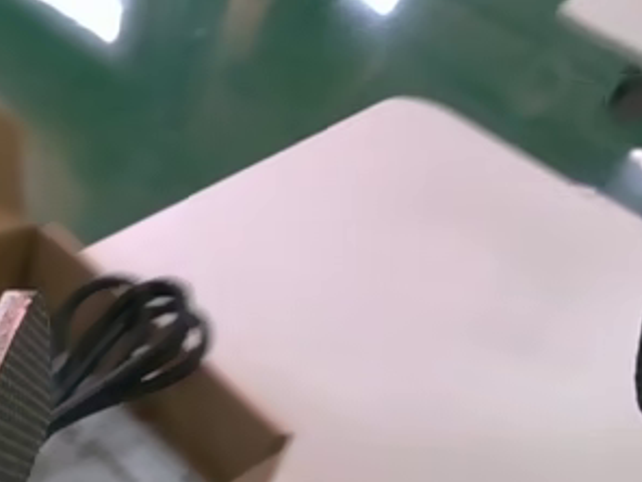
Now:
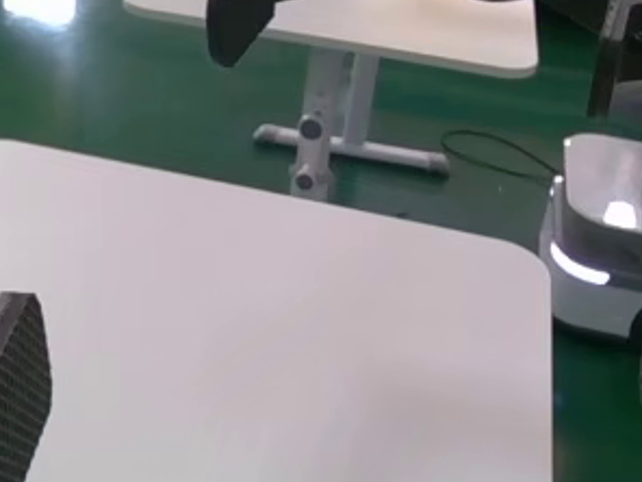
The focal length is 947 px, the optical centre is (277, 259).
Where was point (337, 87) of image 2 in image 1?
out of view
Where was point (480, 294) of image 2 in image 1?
out of view
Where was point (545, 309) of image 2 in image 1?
out of view
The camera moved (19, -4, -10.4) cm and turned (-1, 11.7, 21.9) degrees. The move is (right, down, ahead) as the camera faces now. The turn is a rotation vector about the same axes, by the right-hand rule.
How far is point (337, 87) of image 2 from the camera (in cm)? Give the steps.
In image 1: out of view, so can't triangulate
Depth by eye ≈ 151.9 cm
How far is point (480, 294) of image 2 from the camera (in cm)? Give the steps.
In image 1: out of view, so can't triangulate
Depth by eye ≈ 81.7 cm
